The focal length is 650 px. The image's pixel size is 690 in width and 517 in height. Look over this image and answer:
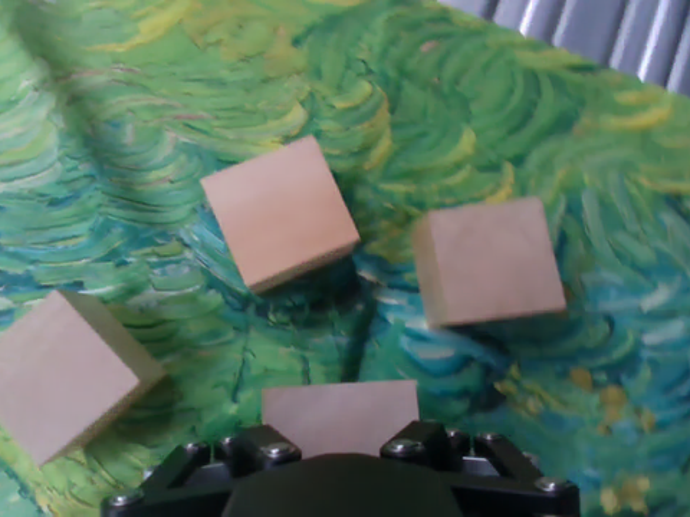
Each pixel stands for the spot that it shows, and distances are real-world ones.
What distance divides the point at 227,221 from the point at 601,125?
23.5 cm

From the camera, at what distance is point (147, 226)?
0.366m

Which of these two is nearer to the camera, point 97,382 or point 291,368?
point 97,382

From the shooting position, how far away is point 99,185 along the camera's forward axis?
36.5 centimetres

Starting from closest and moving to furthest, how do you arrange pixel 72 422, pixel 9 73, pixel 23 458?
pixel 72 422
pixel 23 458
pixel 9 73

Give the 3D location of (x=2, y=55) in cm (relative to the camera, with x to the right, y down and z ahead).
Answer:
(-19.6, -11.7, 37.5)

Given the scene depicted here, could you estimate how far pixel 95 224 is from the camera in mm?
365

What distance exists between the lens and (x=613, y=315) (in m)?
0.378

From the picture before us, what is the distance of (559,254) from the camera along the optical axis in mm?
381

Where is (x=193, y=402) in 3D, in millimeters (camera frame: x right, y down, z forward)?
(-82, 79, 355)

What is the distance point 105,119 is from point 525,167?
246 mm

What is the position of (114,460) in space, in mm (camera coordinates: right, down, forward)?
(-122, 107, 349)

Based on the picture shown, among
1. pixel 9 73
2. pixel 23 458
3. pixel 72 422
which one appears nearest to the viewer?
pixel 72 422

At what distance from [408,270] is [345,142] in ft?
0.275

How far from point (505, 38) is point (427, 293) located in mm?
169

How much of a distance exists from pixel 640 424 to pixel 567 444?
45 millimetres

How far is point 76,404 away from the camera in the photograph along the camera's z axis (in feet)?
0.976

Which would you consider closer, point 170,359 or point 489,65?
point 170,359

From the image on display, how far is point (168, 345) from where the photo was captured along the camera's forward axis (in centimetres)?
36.0

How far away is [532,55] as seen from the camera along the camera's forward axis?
1.299ft

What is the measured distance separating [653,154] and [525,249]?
0.446 feet

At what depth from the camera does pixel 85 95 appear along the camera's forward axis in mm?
375

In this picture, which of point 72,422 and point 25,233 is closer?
point 72,422
